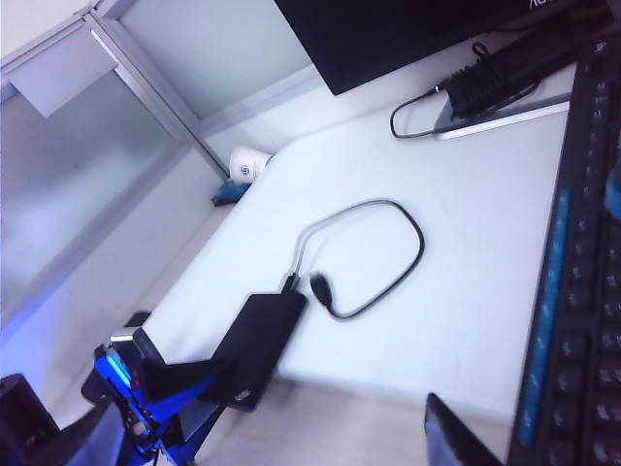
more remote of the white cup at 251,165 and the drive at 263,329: white cup
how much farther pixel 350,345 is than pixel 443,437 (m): 0.280
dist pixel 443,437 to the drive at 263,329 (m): 0.354
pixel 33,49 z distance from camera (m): 0.754
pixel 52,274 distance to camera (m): 0.762
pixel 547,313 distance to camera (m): 0.262
